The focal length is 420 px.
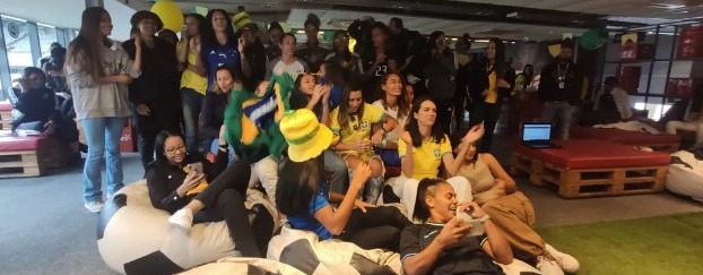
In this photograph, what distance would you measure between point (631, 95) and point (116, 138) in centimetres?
819

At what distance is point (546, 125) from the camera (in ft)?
14.1

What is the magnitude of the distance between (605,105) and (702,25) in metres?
1.62

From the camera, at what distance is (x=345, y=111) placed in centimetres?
302

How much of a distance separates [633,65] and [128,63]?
8.53 metres

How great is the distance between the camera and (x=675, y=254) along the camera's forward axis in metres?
2.77

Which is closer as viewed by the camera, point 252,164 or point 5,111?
point 252,164

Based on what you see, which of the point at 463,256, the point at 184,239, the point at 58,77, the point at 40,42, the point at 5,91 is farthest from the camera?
the point at 40,42

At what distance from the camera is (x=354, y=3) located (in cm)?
617

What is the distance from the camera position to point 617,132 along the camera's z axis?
203 inches

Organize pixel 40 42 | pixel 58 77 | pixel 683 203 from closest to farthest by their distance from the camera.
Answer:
pixel 683 203 < pixel 58 77 < pixel 40 42

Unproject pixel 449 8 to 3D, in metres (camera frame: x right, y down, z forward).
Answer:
(1.51, -1.99, 6.52)

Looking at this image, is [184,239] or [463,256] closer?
[463,256]

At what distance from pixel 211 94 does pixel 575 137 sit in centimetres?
457

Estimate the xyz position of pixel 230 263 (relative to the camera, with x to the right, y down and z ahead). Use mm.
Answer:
(-551, 569, 1911)

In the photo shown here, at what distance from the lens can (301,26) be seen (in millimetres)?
9688

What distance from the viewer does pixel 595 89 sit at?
26.8ft

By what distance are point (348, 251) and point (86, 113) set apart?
2.25 m

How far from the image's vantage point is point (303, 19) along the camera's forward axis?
336 inches

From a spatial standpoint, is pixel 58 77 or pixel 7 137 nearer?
pixel 7 137

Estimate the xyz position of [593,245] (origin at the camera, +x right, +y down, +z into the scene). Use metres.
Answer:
(1.66, 0.73, 2.88)

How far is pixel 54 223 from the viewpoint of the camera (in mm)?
3033

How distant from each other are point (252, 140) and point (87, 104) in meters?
1.29
